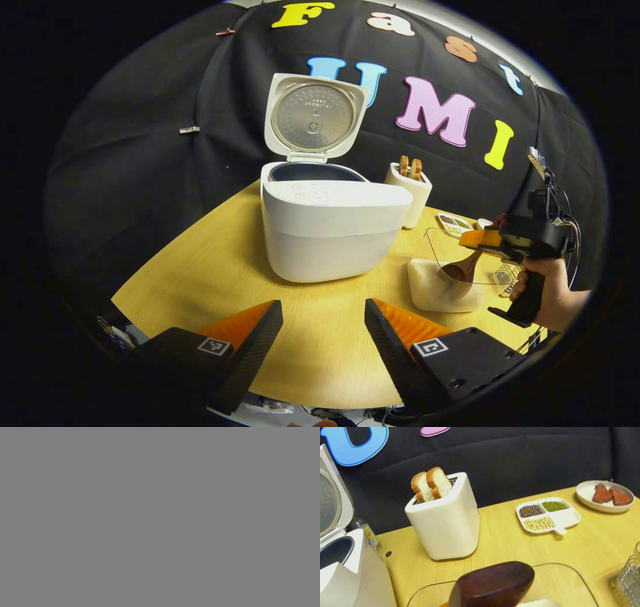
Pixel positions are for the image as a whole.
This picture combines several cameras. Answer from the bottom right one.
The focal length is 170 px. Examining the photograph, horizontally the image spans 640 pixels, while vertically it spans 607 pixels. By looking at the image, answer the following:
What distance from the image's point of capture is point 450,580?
0.315m

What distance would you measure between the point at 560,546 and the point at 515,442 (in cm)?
47.3

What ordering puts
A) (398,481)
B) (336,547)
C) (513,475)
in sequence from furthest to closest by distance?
(513,475), (398,481), (336,547)

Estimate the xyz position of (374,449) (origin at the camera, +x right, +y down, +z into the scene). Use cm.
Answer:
(-38.9, -29.4, 49.0)

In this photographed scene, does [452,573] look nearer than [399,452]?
Yes

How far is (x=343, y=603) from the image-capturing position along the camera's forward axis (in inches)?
4.85

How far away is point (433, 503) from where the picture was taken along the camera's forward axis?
1.004 feet

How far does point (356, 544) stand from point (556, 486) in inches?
29.96

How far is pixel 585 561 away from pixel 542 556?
0.304 ft

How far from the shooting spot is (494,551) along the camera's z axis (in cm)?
37.0

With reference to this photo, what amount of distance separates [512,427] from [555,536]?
47.8 cm

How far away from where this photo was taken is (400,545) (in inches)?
19.24

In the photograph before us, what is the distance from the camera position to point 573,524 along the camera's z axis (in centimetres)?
36.4

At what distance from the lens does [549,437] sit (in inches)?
23.00

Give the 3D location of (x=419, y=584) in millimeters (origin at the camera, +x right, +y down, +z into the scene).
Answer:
(-130, 165, 321)

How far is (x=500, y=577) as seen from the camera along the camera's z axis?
0.202ft

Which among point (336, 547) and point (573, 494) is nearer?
point (336, 547)
